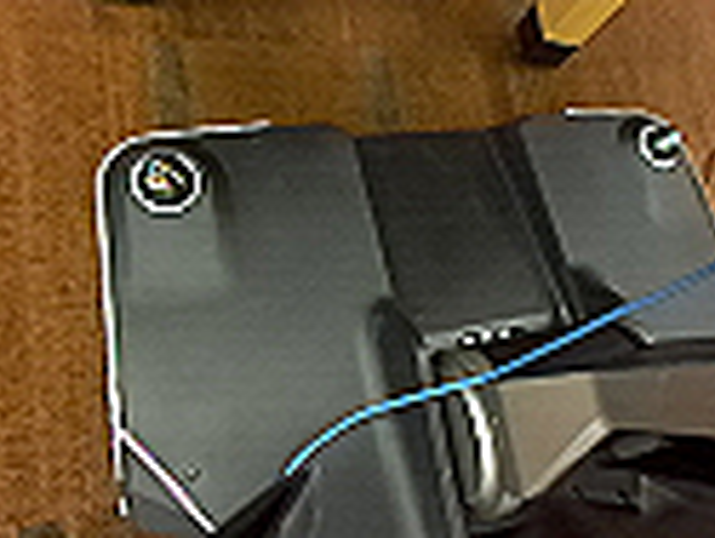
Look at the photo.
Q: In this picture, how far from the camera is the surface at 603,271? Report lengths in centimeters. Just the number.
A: 52.6
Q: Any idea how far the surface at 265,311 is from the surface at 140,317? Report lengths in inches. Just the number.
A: 3.8
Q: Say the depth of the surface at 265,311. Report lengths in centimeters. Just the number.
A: 43.6
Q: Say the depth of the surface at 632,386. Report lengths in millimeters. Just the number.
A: 250
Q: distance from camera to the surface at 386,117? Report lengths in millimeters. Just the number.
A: 840
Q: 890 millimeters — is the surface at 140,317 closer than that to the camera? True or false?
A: true
